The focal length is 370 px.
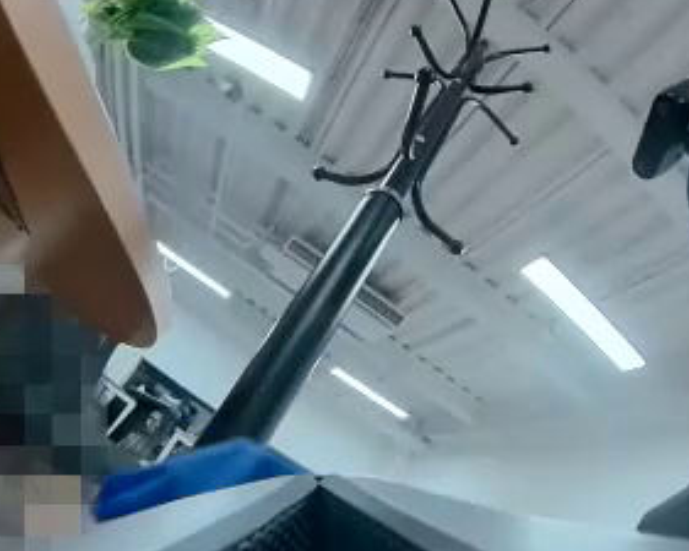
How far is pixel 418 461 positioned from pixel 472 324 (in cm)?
257.6

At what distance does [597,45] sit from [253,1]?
2170 mm

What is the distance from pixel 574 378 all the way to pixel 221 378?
4304 millimetres

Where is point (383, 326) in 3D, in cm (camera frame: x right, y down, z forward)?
(41.8, 54.4, 387.5)

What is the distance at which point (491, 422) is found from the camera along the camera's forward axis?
175.84 inches

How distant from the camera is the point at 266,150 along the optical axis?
2910 mm

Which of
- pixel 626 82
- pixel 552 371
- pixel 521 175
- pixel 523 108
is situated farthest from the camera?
pixel 552 371

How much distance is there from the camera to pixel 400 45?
6.975ft

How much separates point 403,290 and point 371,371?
54.65 inches

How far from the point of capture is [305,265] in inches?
147.28

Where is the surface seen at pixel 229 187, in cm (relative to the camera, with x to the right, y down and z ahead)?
(-124.2, -97.4, 385.8)

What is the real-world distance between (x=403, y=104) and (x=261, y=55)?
3.336 feet

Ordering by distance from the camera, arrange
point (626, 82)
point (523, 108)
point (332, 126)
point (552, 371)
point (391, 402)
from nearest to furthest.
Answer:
point (626, 82) → point (523, 108) → point (332, 126) → point (552, 371) → point (391, 402)

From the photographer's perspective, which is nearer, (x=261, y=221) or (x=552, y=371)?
(x=552, y=371)

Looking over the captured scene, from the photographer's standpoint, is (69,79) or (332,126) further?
(332,126)

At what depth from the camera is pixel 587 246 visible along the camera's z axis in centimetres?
254.4

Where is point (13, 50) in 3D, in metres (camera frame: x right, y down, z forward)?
(-0.139, -0.100, 0.110)

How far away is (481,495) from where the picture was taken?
12.231ft

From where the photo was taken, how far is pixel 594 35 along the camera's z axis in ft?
5.27

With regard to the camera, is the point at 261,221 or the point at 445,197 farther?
the point at 261,221

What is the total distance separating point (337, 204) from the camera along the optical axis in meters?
2.98

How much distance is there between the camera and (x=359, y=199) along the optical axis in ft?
9.96

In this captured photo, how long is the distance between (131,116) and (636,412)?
547.0 cm
